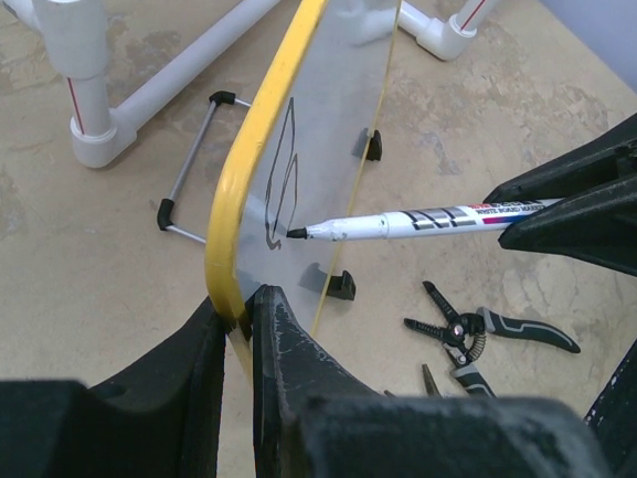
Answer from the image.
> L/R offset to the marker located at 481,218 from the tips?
83 millimetres right
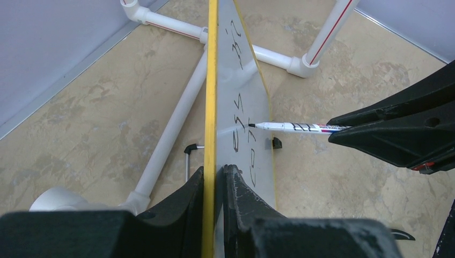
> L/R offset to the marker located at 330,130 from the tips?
114 millimetres right
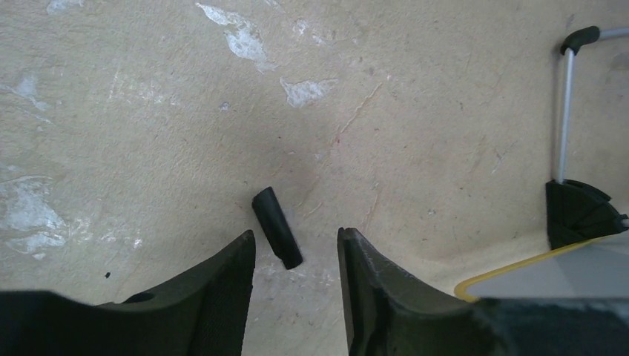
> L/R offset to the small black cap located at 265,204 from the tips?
20 millimetres left
